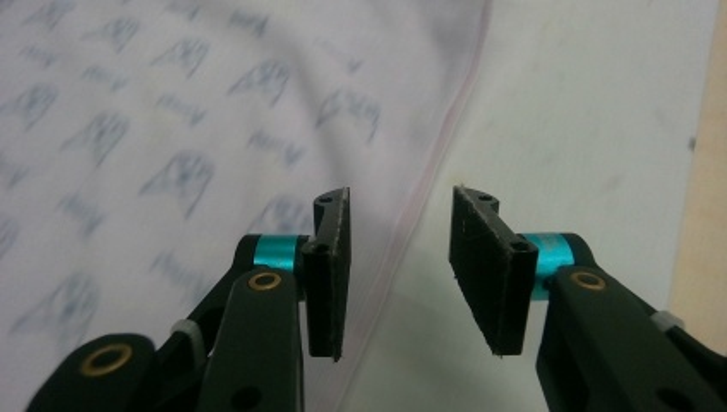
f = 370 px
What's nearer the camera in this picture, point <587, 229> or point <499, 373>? point <499, 373>
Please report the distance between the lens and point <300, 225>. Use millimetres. 135 millimetres
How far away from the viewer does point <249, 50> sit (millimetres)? 190 millimetres
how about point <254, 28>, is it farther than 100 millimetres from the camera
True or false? true
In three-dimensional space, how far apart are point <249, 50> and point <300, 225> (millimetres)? 109 millimetres
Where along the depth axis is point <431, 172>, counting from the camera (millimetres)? 143 millimetres
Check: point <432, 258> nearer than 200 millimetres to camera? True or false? true
